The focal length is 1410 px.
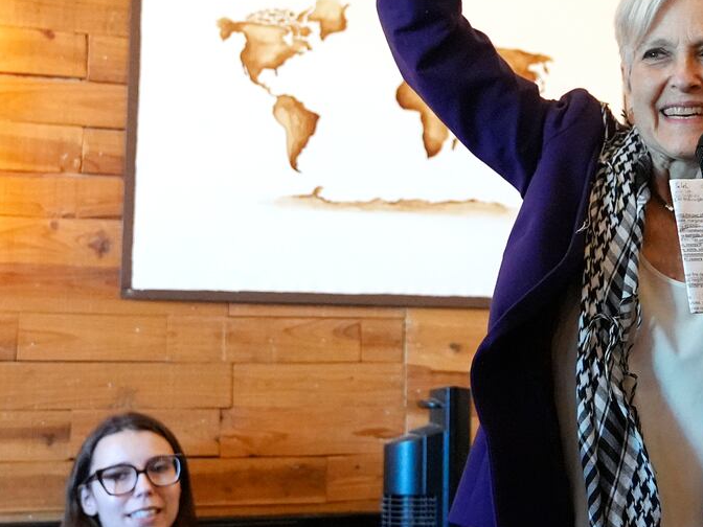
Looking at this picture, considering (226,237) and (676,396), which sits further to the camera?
(226,237)

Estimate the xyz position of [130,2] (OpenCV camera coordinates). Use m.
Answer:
(-0.50, -0.59, 3.23)

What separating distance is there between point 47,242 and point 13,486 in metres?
0.52

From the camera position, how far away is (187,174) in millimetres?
3220

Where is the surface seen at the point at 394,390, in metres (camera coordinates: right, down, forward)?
(0.10, 0.29, 3.31)

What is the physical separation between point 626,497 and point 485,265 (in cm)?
209

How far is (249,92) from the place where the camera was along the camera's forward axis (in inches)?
129

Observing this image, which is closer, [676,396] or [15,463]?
[676,396]

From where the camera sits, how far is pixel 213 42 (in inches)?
128

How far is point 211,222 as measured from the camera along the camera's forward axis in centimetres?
323

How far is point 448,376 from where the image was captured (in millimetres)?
3346

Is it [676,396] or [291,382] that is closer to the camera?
[676,396]

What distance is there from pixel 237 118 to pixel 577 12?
91cm

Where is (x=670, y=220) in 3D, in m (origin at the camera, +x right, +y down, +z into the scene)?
(0.34, -0.05, 1.47)

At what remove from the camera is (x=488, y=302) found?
3421 mm

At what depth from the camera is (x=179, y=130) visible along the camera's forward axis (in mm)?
3227

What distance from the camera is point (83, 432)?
3.11 m

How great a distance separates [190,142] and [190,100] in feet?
0.31

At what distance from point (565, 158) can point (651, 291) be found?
0.53ft

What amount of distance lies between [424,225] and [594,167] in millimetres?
1907

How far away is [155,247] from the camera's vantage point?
3.19m
